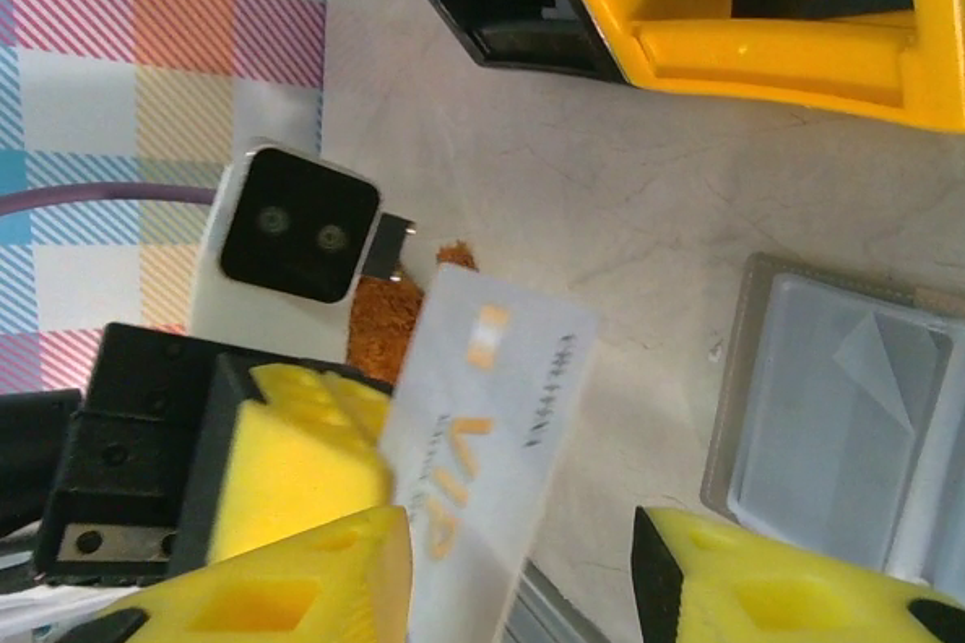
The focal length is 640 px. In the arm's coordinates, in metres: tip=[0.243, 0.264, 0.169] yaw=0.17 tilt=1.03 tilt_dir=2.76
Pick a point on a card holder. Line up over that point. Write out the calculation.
Card holder: at (878, 395)
Where the gripper would land: (522, 540)
Error right in the image ≈ -0.019 m, after correcting for the viewing angle (in raw pixels, the point is right of the landing spot)
Error up in the image ≈ 0.005 m
Image right, in the arm's axes = (cos(yaw), sin(yaw)) = (cos(0.17), sin(0.17)) = (0.986, 0.169)
Image up, in the arm's axes = (-sin(yaw), cos(yaw)) = (-0.169, 0.986)
Move = error right × image right + error up × image up = -0.019 × (0.986, 0.169) + 0.005 × (-0.169, 0.986) = (-0.020, 0.002) m
Goal = tip + move = (0.243, 0.264) + (-0.020, 0.002) = (0.223, 0.266) m
Length of the move = √((-0.020)² + 0.002²) = 0.02010 m
Lined up to begin with (within 0.02 m)? 0.02010 ≥ 0.02, so no
